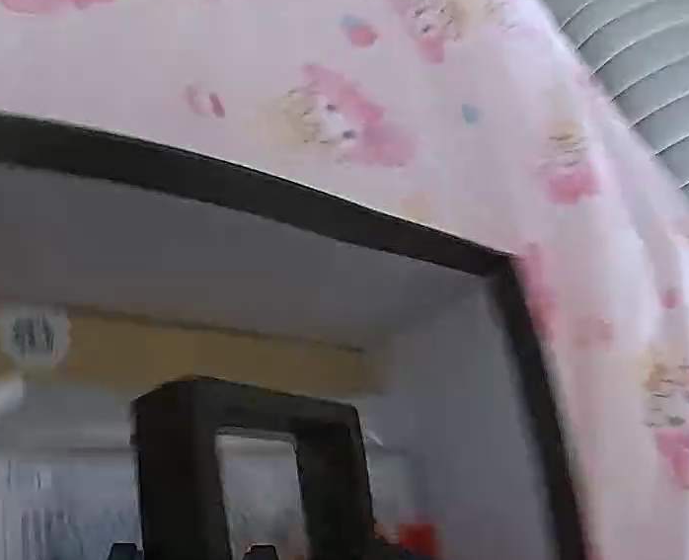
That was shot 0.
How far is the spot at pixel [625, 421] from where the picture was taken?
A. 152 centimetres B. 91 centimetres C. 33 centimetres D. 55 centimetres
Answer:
C
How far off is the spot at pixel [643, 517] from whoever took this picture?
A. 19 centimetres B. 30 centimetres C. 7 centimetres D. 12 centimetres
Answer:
B
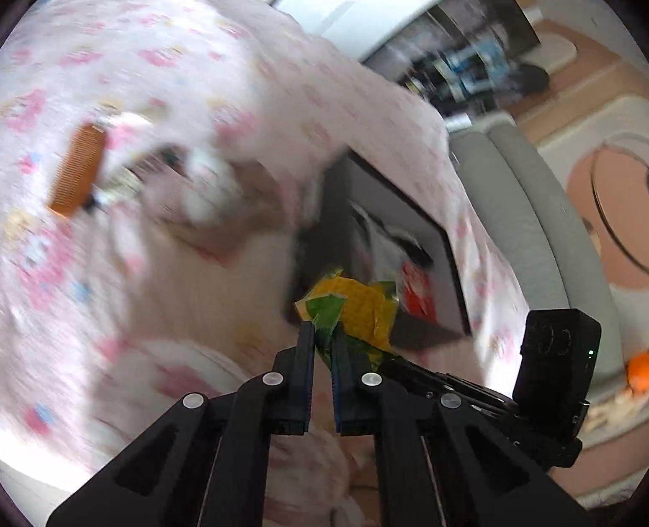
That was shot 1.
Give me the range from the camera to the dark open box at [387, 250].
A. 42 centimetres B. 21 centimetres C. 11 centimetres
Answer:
A
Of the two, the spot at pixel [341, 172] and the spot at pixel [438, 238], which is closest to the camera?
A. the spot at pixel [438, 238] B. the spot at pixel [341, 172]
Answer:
B
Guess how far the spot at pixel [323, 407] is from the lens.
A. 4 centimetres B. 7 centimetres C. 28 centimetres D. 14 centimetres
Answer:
C
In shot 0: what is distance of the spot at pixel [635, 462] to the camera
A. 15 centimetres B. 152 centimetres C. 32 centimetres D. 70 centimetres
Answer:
C
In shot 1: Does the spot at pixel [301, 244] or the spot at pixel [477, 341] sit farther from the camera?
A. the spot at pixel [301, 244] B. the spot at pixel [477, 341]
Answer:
B
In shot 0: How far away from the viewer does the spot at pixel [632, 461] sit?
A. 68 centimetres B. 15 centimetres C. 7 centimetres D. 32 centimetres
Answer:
D
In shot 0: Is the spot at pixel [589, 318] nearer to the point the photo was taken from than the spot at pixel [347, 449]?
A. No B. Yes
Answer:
A
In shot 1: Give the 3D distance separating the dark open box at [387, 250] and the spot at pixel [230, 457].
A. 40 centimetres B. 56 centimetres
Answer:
A
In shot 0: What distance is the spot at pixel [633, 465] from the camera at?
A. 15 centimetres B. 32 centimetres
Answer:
B
